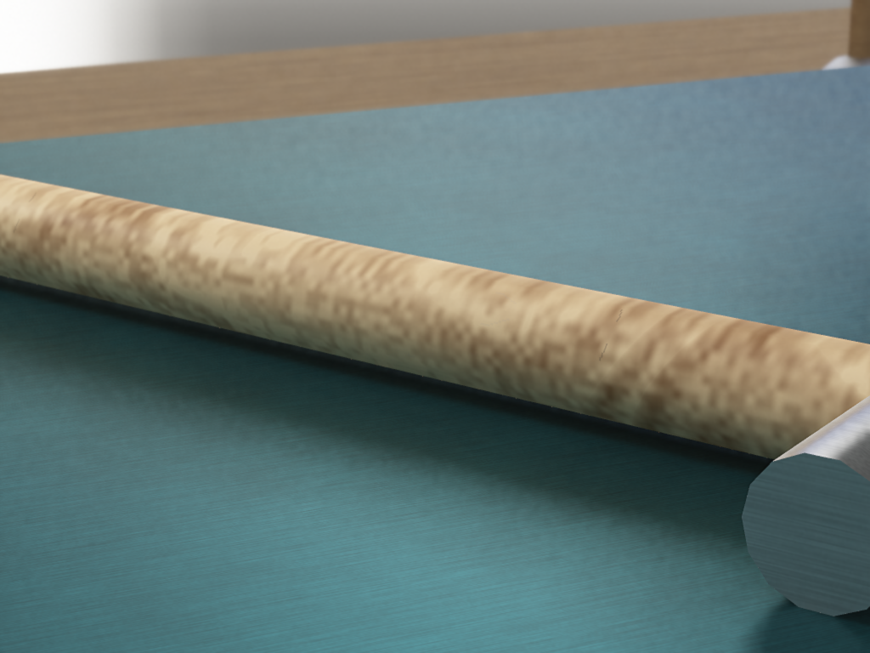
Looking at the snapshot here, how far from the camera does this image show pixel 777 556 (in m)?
0.309

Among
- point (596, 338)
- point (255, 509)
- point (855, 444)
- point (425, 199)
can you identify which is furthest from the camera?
point (425, 199)

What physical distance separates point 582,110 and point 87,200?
263 mm

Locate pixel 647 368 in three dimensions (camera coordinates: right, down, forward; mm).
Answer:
(40, 8, 367)

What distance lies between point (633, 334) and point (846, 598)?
0.272 ft

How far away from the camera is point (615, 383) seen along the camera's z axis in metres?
0.371

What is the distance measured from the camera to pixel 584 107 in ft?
2.247

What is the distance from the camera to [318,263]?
1.362 ft

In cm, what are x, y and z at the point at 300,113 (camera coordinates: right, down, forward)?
(-29.8, -47.0, 428.2)

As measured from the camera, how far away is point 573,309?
380 millimetres

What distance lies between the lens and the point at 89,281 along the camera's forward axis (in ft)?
1.487

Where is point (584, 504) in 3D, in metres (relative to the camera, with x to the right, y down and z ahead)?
(0.027, 0.032, 0.349)

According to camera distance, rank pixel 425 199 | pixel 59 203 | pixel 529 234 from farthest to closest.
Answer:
pixel 425 199, pixel 529 234, pixel 59 203

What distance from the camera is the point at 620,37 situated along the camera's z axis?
5205 mm

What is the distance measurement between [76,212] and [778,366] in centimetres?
18.3

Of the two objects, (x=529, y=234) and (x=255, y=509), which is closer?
(x=255, y=509)

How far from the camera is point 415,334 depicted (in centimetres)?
39.8

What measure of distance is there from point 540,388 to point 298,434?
0.160ft

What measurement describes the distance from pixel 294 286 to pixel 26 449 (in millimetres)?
71

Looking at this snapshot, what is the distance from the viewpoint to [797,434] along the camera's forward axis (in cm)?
35.1

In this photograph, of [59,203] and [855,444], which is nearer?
[855,444]

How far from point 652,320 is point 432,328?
48mm

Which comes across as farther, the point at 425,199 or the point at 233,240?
the point at 425,199
